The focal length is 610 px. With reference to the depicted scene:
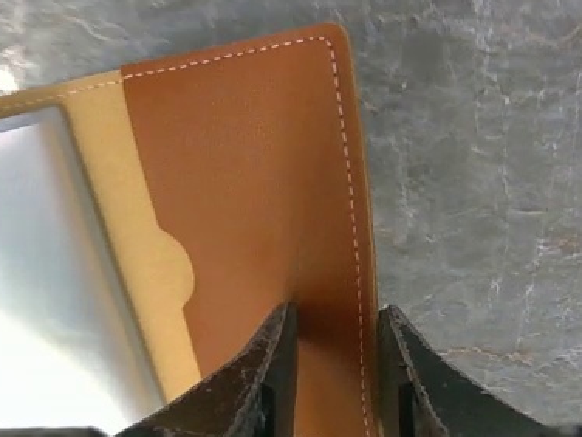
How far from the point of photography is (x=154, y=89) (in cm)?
16.1

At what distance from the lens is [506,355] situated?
195mm

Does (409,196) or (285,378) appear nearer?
(285,378)

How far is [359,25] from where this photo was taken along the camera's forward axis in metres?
0.165

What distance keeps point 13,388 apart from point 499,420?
5.88 inches

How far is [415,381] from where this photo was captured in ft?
0.302

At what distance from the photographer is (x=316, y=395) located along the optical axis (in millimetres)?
169

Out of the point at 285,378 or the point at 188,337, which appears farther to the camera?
the point at 188,337

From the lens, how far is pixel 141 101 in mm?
162

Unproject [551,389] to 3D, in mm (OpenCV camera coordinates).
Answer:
(91, 59, 201)

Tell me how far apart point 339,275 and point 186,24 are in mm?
77

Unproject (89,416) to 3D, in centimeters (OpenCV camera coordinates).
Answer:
(-6.0, 5.9, 18.3)

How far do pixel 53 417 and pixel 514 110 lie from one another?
163 millimetres

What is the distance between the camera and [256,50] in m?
0.155

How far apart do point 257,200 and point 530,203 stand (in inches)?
3.33

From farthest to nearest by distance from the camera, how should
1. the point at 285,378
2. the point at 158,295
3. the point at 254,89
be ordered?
the point at 158,295, the point at 254,89, the point at 285,378

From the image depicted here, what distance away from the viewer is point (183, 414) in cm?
8.3

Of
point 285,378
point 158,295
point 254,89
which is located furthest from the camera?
point 158,295

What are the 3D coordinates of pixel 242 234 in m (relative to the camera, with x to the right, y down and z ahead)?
(-0.013, 0.005, 0.167)

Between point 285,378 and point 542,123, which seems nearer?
point 285,378

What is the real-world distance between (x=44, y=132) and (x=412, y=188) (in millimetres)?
101

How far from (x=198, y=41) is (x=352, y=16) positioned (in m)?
0.041

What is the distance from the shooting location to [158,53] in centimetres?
16.2
